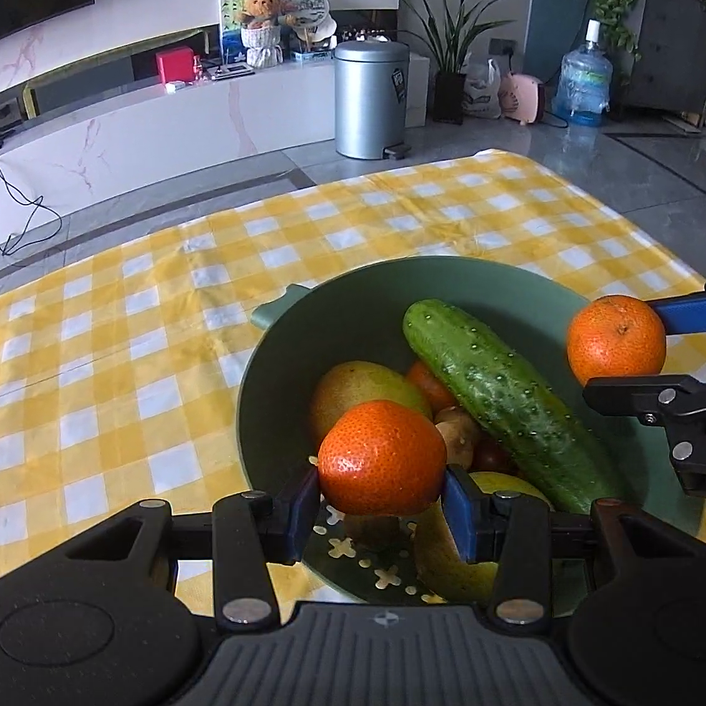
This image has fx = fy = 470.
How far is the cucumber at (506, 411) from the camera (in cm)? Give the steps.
True size ~ 3.5 cm
Opposite edges: (486, 430), (544, 379)
Size in the image = sqrt((544 - 486)**2 + (430 - 379)**2) = 77 px
Depth = focal length * true size / size in the image = 470 * 3.5 / 77 = 21.4 cm
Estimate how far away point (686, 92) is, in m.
2.231
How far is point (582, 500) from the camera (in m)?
0.175
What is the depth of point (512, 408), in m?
0.195
